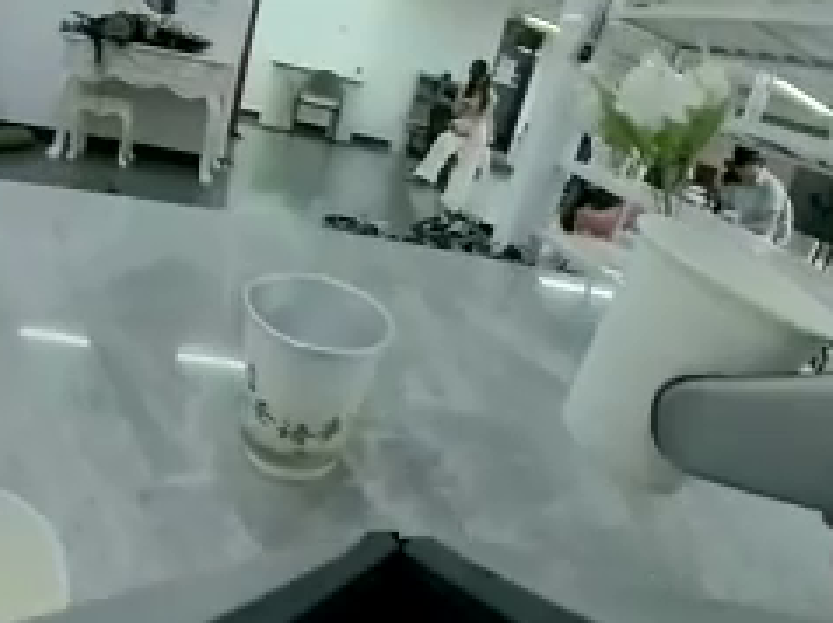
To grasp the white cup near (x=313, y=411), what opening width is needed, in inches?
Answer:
2.2 in
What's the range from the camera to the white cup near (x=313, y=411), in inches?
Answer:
9.3 in
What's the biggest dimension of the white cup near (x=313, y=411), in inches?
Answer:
4.0 in
